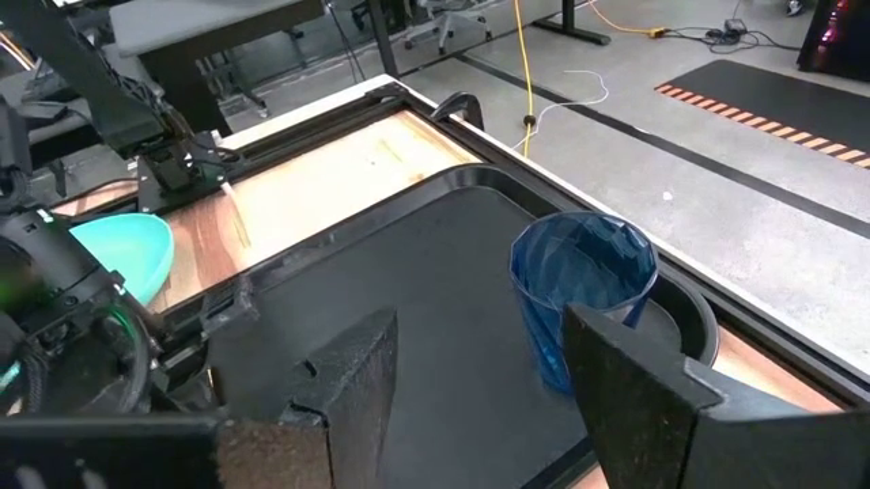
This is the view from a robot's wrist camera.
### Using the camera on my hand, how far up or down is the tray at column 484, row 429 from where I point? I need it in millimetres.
182 down

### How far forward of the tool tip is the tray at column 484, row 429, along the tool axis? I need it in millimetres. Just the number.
157

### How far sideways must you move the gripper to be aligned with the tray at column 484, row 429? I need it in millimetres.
20 to the right

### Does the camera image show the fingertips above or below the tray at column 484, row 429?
above

